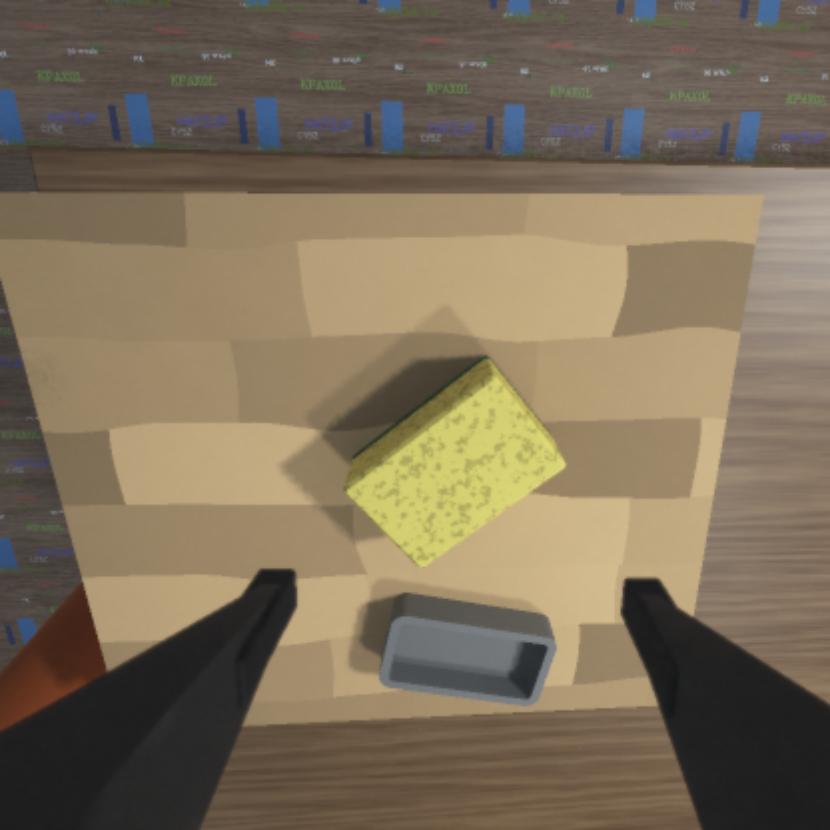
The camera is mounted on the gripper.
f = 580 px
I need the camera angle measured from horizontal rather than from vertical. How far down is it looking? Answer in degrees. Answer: Roughly 69 degrees
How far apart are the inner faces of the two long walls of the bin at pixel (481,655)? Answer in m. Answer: Roughly 0.045 m
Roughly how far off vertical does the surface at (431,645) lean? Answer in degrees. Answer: Roughly 90 degrees
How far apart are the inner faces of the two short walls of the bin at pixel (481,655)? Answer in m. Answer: Roughly 0.093 m
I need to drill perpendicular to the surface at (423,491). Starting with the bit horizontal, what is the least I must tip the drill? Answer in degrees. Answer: Roughly 90 degrees
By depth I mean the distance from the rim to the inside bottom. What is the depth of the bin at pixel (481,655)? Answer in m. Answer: Roughly 0.016 m
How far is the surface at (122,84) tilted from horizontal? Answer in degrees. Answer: Roughly 0 degrees
